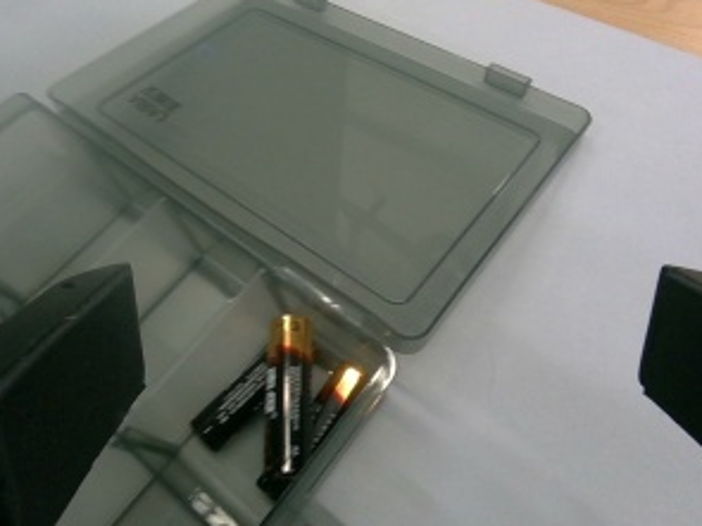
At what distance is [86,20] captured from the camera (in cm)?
30.1

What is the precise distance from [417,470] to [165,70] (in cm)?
22.4

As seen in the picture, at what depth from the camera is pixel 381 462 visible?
172 millimetres

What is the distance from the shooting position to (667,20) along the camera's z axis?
0.280m

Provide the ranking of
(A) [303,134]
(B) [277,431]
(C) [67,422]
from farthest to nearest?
(A) [303,134]
(B) [277,431]
(C) [67,422]

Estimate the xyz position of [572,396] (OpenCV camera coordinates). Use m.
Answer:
(0.075, 0.045, 0.177)

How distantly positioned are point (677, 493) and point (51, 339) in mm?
179

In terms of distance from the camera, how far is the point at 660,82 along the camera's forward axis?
23.5 cm

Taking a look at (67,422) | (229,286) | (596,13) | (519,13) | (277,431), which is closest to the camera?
(67,422)

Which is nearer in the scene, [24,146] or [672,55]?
[24,146]

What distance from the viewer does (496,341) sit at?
0.188 meters

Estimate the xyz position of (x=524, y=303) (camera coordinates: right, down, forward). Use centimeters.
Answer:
(6.4, 1.5, 19.4)

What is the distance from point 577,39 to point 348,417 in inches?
8.56

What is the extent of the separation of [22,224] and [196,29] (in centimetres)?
14.7

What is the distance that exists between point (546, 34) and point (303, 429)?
0.222 metres

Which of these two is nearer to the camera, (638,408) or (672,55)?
(638,408)

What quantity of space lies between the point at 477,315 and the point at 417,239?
38 mm

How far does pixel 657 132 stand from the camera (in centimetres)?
22.3

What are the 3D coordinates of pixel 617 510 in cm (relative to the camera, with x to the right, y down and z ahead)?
(8.2, 7.6, 16.0)

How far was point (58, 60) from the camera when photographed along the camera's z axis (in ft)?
0.942

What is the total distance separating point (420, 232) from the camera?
0.209 meters

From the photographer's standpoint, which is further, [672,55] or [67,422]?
[672,55]

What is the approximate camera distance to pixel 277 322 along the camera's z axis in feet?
0.554
